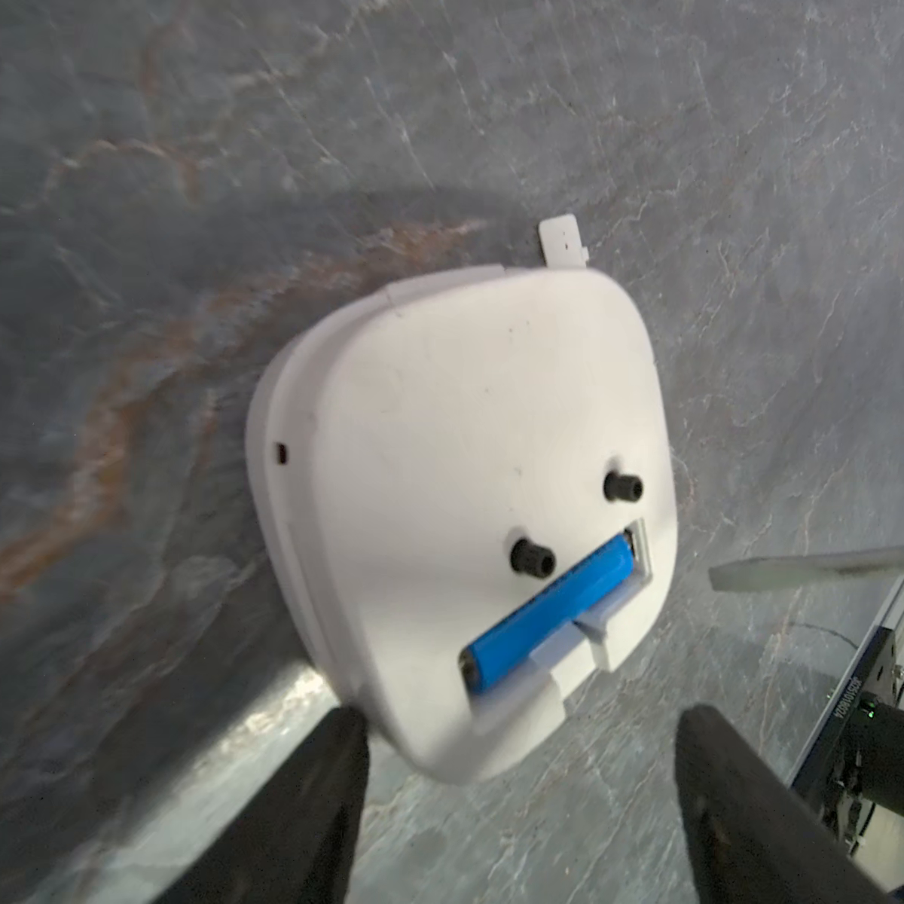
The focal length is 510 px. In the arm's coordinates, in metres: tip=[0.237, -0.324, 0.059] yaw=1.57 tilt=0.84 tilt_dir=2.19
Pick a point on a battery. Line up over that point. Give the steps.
Battery: at (548, 618)
Where the gripper would land: (493, 719)
Gap right in the image ≈ 0.015 m
Gap up in the image ≈ 0.015 m
Image right, in the arm's axes = (cos(yaw), sin(yaw)) = (cos(1.57), sin(1.57)) = (0.001, 1.000)
Image up, in the arm's axes = (-sin(yaw), cos(yaw)) = (-1.000, 0.001)
Move = gap right × image right + gap up × image up = 0.015 × (0.001, 1.000) + 0.015 × (-1.000, 0.001) = (-0.015, 0.015) m
Goal = tip + move = (0.237, -0.324) + (-0.015, 0.015) = (0.222, -0.309) m
Length of the move = √((-0.015)² + 0.015²) = 0.021 m
Lined up before moving (within 0.02 m)? 0.021 ≥ 0.02, so no
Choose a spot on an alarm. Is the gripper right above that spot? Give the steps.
Alarm: at (473, 438)
Where the gripper would land: (493, 719)
Gap right in the image ≈ -0.007 m
Gap up in the image ≈ 0.051 m
Image right, in the arm's axes = (cos(yaw), sin(yaw)) = (cos(1.57), sin(1.57)) = (0.001, 1.000)
Image up, in the arm's axes = (-sin(yaw), cos(yaw)) = (-1.000, 0.001)
Move = gap right × image right + gap up × image up = -0.007 × (0.001, 1.000) + 0.051 × (-1.000, 0.001) = (-0.051, -0.007) m
Goal = tip + move = (0.237, -0.324) + (-0.051, -0.007) = (0.186, -0.331) m
Length of the move = √((-0.051)² + (-0.007)²) = 0.051 m
Lined up (within 0.02 m)? 0.051 ≥ 0.02, so no
